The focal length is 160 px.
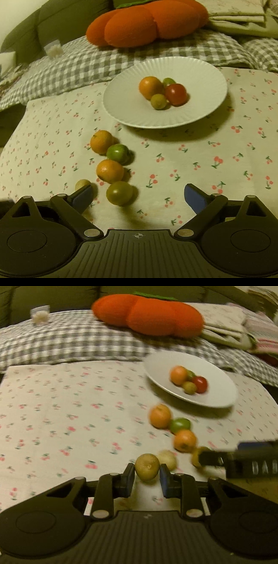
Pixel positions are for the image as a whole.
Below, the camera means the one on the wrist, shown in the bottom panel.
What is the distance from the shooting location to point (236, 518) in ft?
0.158

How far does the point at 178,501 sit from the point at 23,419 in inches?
10.74

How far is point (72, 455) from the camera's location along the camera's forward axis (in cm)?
19.8

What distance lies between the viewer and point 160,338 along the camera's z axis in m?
0.397

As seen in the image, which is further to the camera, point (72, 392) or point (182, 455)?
point (72, 392)

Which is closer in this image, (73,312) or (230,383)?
(230,383)

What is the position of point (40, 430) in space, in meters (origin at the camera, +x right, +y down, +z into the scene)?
(-0.154, 0.007, 0.215)

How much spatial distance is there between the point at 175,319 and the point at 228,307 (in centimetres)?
45.3

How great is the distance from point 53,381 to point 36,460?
18.6cm

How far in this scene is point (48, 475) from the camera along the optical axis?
0.173 m

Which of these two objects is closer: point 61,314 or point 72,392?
point 72,392

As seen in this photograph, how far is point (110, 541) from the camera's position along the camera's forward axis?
0.144ft

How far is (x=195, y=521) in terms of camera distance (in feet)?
0.176

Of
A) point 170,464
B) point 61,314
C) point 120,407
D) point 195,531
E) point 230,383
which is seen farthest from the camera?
point 61,314

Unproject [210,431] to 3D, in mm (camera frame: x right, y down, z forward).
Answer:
(122, 11, 254)

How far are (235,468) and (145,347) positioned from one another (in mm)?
352

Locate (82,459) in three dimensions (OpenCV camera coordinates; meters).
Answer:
(-0.074, 0.044, 0.198)

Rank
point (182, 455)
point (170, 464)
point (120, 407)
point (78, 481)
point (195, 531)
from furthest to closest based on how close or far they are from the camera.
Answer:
point (120, 407) → point (182, 455) → point (170, 464) → point (78, 481) → point (195, 531)

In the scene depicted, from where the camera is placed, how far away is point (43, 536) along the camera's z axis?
40 mm

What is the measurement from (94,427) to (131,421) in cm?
5.7

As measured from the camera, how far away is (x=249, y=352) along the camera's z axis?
516 millimetres

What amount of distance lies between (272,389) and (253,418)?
1.280 ft

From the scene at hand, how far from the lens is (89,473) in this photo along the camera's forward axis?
0.610 ft
